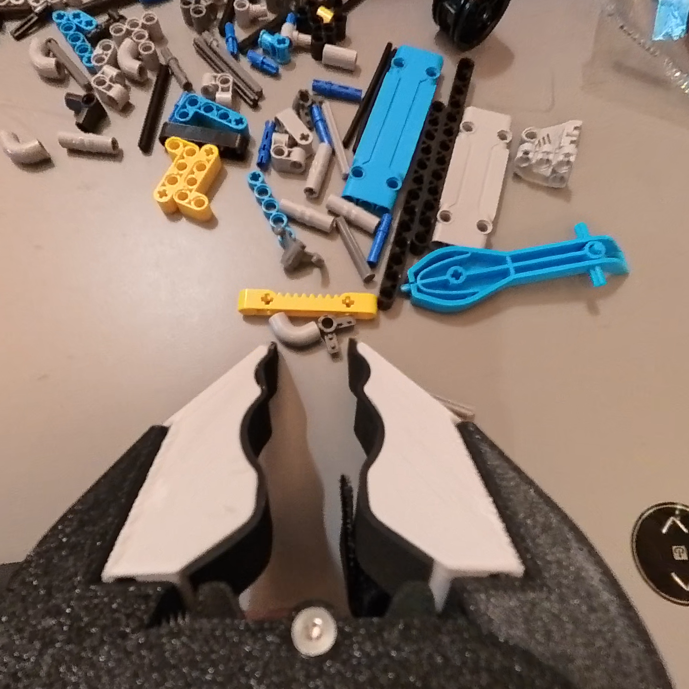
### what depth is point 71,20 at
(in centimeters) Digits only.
19.8

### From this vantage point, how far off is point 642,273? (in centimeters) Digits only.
18.2

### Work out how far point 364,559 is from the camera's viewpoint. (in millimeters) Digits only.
72

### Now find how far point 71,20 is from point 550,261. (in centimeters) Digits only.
25.2

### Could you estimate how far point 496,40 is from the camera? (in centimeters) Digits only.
22.0

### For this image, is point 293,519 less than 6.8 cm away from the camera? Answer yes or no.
No.

